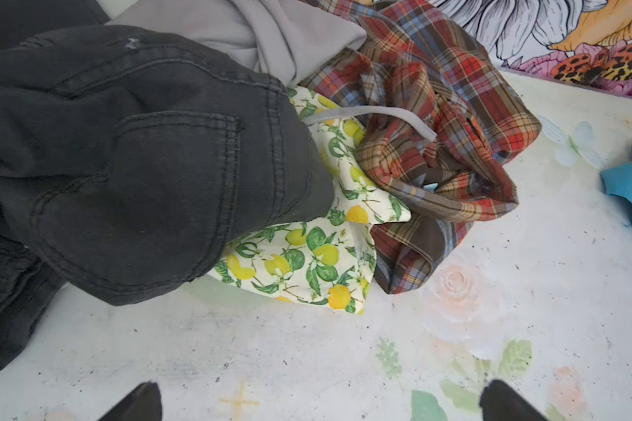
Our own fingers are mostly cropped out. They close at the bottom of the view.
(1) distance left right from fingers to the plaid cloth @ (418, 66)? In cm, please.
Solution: The off-center distance of the plaid cloth @ (418, 66) from the gripper centerline is 9.0 centimeters right.
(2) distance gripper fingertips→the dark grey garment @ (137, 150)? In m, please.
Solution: The Euclidean distance from the gripper fingertips to the dark grey garment @ (137, 150) is 0.172 meters.
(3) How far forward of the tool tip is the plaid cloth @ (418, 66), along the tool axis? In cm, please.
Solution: To be level with the plaid cloth @ (418, 66), the gripper must still advance 26.2 centimeters.
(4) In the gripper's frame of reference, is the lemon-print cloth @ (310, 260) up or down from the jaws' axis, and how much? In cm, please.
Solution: The up/down offset of the lemon-print cloth @ (310, 260) from the tool axis, in the gripper frame, is 9.3 centimeters down.
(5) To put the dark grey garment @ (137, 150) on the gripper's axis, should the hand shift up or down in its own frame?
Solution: For pointing at the dark grey garment @ (137, 150), the required vertical shift in the tool frame is up.
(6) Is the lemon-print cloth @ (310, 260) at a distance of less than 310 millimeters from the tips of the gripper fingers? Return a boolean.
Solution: true
